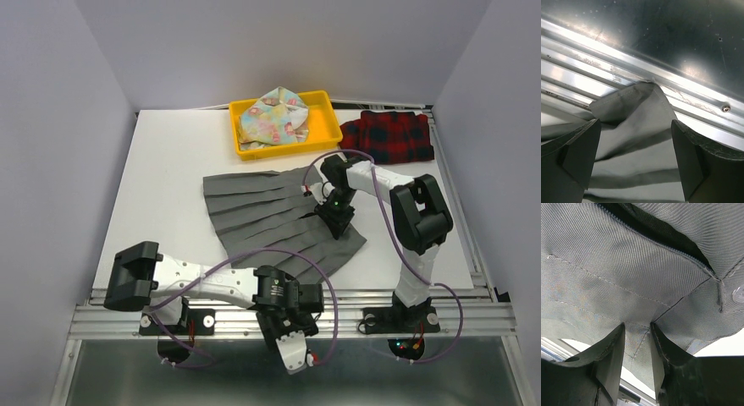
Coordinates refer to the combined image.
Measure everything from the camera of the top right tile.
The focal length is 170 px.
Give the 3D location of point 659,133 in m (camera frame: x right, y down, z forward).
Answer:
(0.025, 0.046, 0.237)

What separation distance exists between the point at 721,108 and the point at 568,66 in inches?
7.71

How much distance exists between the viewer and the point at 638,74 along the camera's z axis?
19.6 centimetres

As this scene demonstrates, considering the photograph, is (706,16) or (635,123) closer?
(706,16)

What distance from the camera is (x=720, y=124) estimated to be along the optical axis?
8.76 inches

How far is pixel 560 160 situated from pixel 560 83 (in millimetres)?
161

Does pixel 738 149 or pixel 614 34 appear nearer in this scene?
pixel 614 34

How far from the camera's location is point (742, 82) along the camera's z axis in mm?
189

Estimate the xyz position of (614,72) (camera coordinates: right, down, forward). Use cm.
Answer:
(-3.4, -3.4, 19.8)

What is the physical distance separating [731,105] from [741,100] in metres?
0.01

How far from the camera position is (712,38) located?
0.552 feet

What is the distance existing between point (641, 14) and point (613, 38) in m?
0.04

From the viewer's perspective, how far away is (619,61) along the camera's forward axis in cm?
19.0

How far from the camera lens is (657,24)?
0.17 m

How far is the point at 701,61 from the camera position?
180mm

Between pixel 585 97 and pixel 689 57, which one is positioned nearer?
pixel 689 57

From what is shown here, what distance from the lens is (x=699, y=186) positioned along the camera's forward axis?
0.08 meters

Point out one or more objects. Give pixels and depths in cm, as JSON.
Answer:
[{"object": "grey skirt", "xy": [632, 106], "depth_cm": 21.5}]
